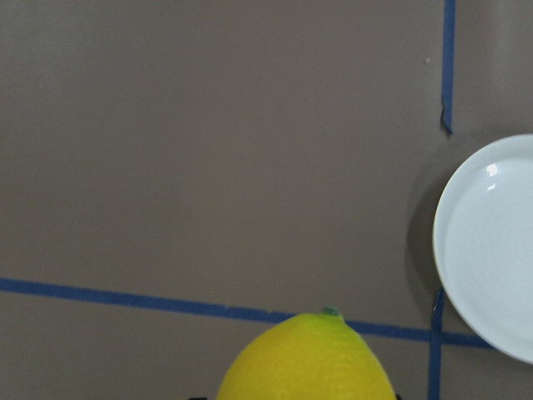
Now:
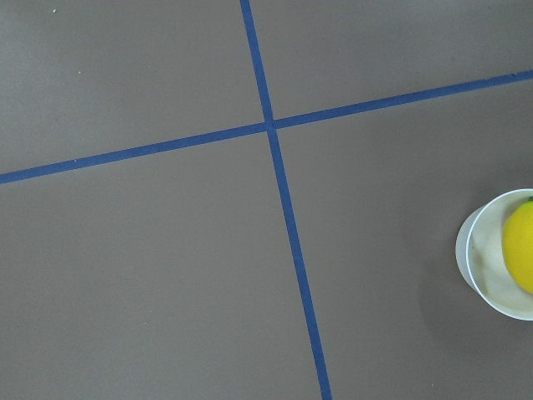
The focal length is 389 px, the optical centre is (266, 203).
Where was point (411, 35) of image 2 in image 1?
[184, 188]
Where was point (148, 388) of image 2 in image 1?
out of view
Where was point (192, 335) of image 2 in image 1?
out of view
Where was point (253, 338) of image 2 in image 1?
out of view
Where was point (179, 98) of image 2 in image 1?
out of view
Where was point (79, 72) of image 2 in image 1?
out of view
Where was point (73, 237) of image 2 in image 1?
out of view
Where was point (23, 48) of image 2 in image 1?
out of view
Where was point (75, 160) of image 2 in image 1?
out of view
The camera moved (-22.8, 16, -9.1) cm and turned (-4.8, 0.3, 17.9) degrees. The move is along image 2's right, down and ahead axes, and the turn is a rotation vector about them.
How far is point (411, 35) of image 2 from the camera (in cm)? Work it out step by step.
Same point in image 1: (184, 188)
Lens distortion: small
Corrected for the turn = (184, 188) rotated by (4.8, -0.3, -17.9) degrees = (176, 182)
Disparity in x = 176 − 411 = -235 px
Pixels from centre = 176 − 266 = -90 px
Depth = (focal length × move right − pixels from centre × move ahead) ÷ disparity = (389 × (-22.8) − (-90) × (-9.1)) ÷ (-235) = (-8869.2 − 819) ÷ (-235) = -9688.2 ÷ (-235) = 41.2 cm
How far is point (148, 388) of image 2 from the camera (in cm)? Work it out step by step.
Same point in image 1: out of view, so can't triangulate
Depth by eye ≈ 38.2 cm
